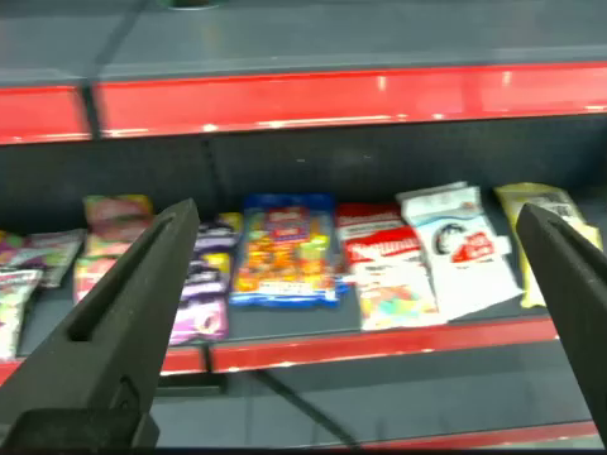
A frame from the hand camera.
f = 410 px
Estimate the distance from the camera to point [263, 78]. Give it in millimeters.
=> 320 mm.
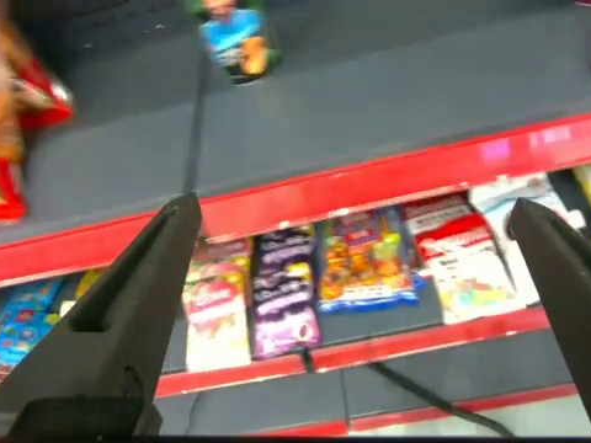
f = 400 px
Estimate the distance from the camera to point [185, 223]. Give it in millimeters.
=> 115 mm.
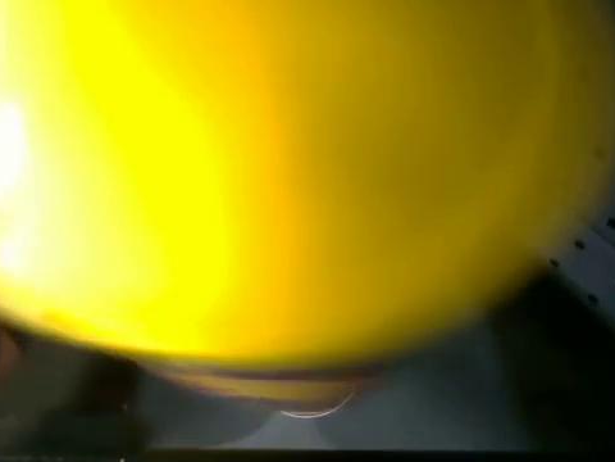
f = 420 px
Estimate the distance from the camera to point [569, 365]. Give it in millimeters.
=> 219 mm.
